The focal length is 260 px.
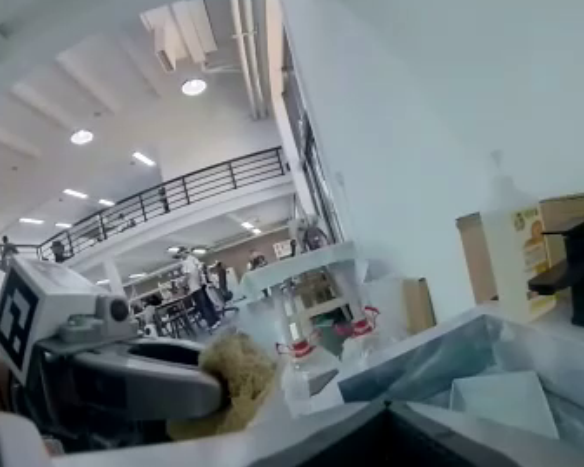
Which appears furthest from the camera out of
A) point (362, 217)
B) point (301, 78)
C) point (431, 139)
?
point (301, 78)

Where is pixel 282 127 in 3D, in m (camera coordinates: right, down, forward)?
(-0.269, -2.182, 5.604)

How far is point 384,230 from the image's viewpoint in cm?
137.3

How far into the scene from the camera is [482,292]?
1.989 feet

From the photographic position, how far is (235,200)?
6.168 meters

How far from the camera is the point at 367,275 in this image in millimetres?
1290

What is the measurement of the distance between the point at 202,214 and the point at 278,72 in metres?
3.263

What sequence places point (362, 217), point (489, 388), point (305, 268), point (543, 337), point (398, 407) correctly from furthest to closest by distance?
point (362, 217), point (305, 268), point (489, 388), point (543, 337), point (398, 407)

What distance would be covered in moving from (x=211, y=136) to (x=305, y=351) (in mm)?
5894

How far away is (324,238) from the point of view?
4504 millimetres

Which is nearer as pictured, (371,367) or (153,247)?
(371,367)

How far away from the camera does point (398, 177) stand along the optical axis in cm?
104.5

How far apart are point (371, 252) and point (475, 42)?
1.412 metres

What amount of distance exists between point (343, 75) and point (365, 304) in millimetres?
1275

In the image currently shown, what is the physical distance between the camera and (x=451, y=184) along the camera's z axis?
2.273ft

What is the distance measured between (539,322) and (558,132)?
361 millimetres

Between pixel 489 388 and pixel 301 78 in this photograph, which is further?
pixel 301 78

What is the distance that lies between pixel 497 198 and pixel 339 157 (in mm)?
1611

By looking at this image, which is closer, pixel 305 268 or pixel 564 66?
pixel 564 66

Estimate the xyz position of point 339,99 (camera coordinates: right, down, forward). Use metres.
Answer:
(0.248, -0.830, 1.578)

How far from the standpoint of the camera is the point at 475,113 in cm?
52.6

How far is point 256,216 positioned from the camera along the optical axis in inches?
255.83

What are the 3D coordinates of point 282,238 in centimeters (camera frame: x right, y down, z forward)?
(-22.2, 11.7, 630.6)
